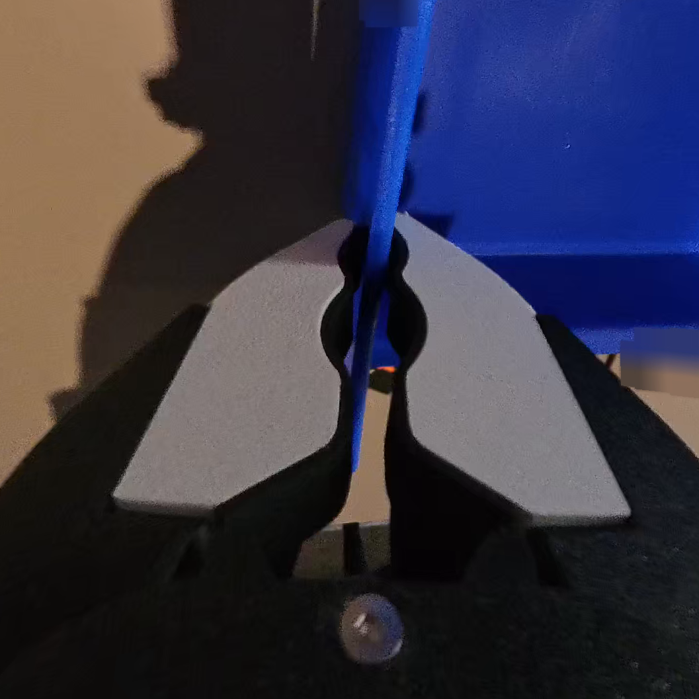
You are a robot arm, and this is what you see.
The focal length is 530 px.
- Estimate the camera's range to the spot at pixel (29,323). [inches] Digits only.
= 10.2
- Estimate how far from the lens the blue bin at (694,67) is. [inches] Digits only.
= 6.9
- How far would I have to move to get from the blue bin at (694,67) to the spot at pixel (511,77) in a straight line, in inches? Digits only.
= 2.7
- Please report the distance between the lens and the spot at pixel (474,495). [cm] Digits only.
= 7.0
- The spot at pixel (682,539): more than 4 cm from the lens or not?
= yes
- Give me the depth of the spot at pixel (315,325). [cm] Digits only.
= 9.2
